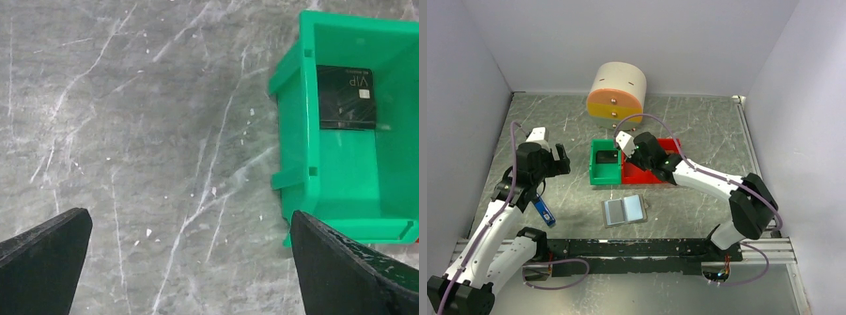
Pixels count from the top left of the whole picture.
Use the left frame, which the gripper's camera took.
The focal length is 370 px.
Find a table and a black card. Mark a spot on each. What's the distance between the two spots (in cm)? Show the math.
Table: pixel (92, 86), depth ≈ 32.3 cm
Black card: pixel (345, 97), depth ≈ 35.4 cm
Gap across the image ≈ 23.4 cm
Depth gap = 35.4 − 32.3 = 3.1 cm
Distance = √(gap across the image² + depth gap²) = √(23.4² + 3.1²) = 23.6 cm
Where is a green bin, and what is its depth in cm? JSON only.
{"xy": [373, 182], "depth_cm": 35.4}
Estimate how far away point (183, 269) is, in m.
0.315
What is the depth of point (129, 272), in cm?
30.7
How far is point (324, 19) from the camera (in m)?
0.283
